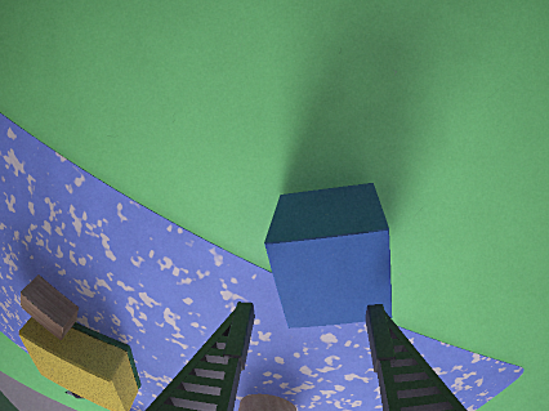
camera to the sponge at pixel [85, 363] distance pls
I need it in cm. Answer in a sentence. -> It's roughly 17.5 cm from the lens.
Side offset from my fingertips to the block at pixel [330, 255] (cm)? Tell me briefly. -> 0.7 cm right, roughly.
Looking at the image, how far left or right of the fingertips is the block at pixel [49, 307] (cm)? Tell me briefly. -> Should be 19.6 cm left.
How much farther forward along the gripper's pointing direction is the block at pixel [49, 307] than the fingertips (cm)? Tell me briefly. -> 3.9 cm forward.
